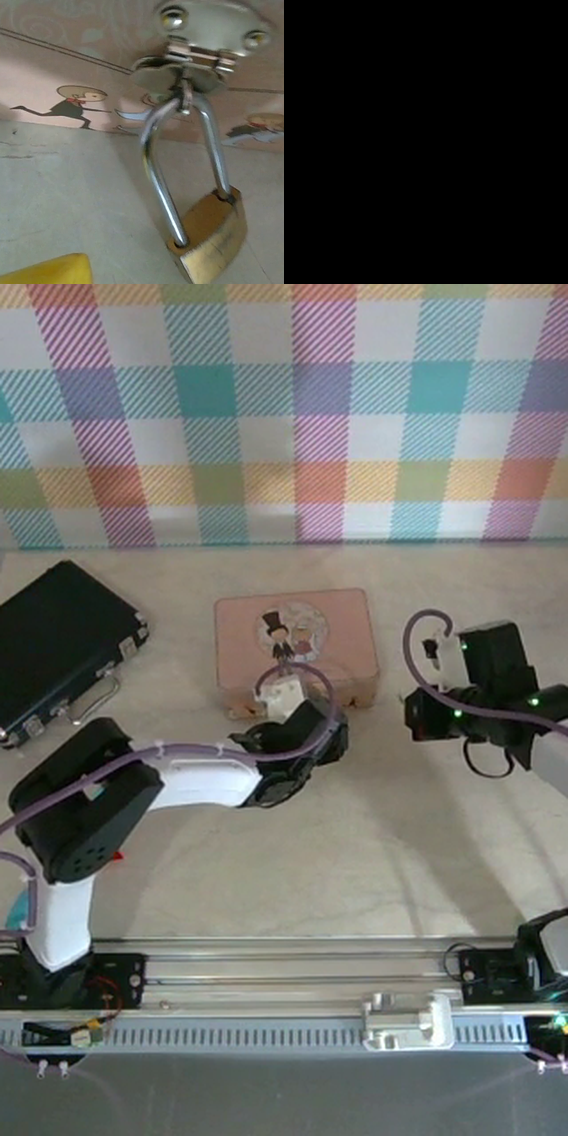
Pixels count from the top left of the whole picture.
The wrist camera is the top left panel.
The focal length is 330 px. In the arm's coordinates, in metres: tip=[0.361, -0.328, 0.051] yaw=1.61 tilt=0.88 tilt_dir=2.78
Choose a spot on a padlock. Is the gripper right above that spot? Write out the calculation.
Padlock: at (208, 234)
Spot straight below the gripper: (177, 271)
Offset right in the image ~ 0.007 m
Offset up in the image ~ 0.011 m
Image right, in the arm's axes = (cos(yaw), sin(yaw)) = (cos(1.61), sin(1.61)) = (-0.039, 0.999)
Image up, in the arm's axes = (-sin(yaw), cos(yaw)) = (-0.999, -0.039)
Move = offset right * image right + offset up * image up = 0.007 * (-0.039, 0.999) + 0.011 * (-0.999, -0.039) = (-0.011, 0.007) m
New position = tip + move = (0.361, -0.328) + (-0.011, 0.007) = (0.350, -0.321) m
Distance to move = sqrt((-0.011)**2 + 0.007**2) = 0.013 m
Lined up (within 0.02 m)? 0.013 < 0.02, so yes
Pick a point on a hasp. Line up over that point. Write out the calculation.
Hasp: at (196, 40)
Spot straight below the gripper: (177, 271)
Offset right in the image ~ -0.018 m (measured parallel to the ground, though from here the point appears right of the landing spot)
Offset up in the image ~ 0.043 m
Image right, in the arm's axes = (cos(yaw), sin(yaw)) = (cos(1.61), sin(1.61)) = (-0.039, 0.999)
Image up, in the arm's axes = (-sin(yaw), cos(yaw)) = (-0.999, -0.039)
Move = offset right * image right + offset up * image up = -0.018 * (-0.039, 0.999) + 0.043 * (-0.999, -0.039) = (-0.042, -0.020) m
New position = tip + move = (0.361, -0.328) + (-0.042, -0.020) = (0.319, -0.348) m
Distance to move = sqrt((-0.042)**2 + (-0.020)**2) = 0.047 m
Lined up already (within 0.02 m)? 0.047 >= 0.02, so no
